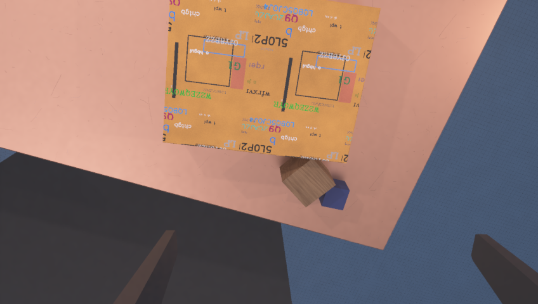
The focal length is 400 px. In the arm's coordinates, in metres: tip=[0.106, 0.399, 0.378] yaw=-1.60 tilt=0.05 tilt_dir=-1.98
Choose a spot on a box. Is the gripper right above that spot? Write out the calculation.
Box: at (267, 75)
Going straight down, the gripper lands at: (273, 78)
Offset right in the image ≈ -0.006 m
Offset up in the image ≈ 0.003 m
Image right, in the arm's axes = (cos(yaw), sin(yaw)) = (cos(-1.60), sin(-1.60)) = (-0.029, -1.000)
Image up, in the arm's axes = (-sin(yaw), cos(yaw)) = (1.000, -0.029)
Move = offset right × image right + offset up × image up = -0.006 × (-0.029, -1.000) + 0.003 × (1.000, -0.029) = (0.003, 0.006) m
Goal = tip + move = (0.106, 0.399) + (0.003, 0.006) = (0.109, 0.405) m
Length of the move = √(0.003² + 0.006²) = 0.007 m
Lined up (within 0.02 m)? 0.007 < 0.02, so yes
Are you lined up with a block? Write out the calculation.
Block: at (306, 178)
Going straight down, the gripper lands at: (273, 78)
Offset right in the image ≈ 0.040 m
Offset up in the image ≈ -0.117 m
Image right, in the arm's axes = (cos(yaw), sin(yaw)) = (cos(-1.60), sin(-1.60)) = (-0.029, -1.000)
Image up, in the arm's axes = (-sin(yaw), cos(yaw)) = (1.000, -0.029)
Move = offset right × image right + offset up × image up = 0.040 × (-0.029, -1.000) + (-0.117) × (1.000, -0.029) = (-0.118, -0.037) m
Goal = tip + move = (0.106, 0.399) + (-0.118, -0.037) = (-0.012, 0.362) m
Length of the move = √((-0.118)² + (-0.037)²) = 0.124 m
Lined up (within 0.02 m)? 0.124 ≥ 0.02, so no
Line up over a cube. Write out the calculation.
Cube: at (335, 196)
Going straight down, the gripper lands at: (273, 78)
Offset right in the image ≈ 0.079 m
Offset up in the image ≈ -0.148 m
Image right, in the arm's axes = (cos(yaw), sin(yaw)) = (cos(-1.60), sin(-1.60)) = (-0.029, -1.000)
Image up, in the arm's axes = (-sin(yaw), cos(yaw)) = (1.000, -0.029)
Move = offset right × image right + offset up × image up = 0.079 × (-0.029, -1.000) + (-0.148) × (1.000, -0.029) = (-0.150, -0.075) m
Goal = tip + move = (0.106, 0.399) + (-0.150, -0.075) = (-0.044, 0.324) m
Length of the move = √((-0.150)² + (-0.075)²) = 0.168 m
Lined up to begin with (within 0.02 m)? 0.168 ≥ 0.02, so no
